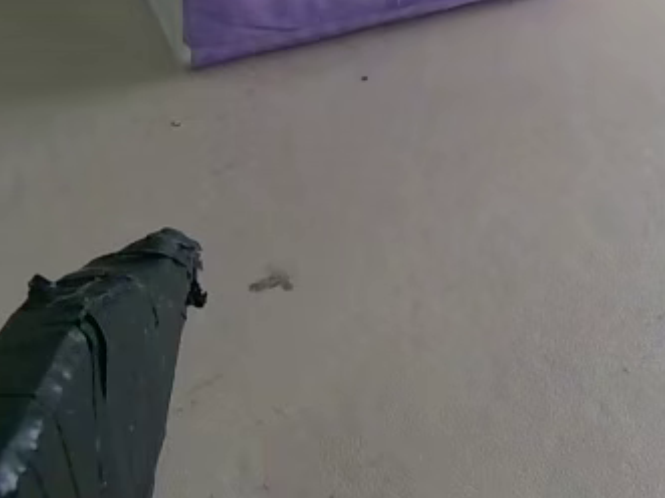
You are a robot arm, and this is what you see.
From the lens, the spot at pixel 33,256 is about 168 mm away.
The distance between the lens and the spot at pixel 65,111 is 196 mm.
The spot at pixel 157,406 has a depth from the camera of 95 mm.
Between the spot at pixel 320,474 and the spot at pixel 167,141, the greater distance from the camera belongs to the spot at pixel 167,141.
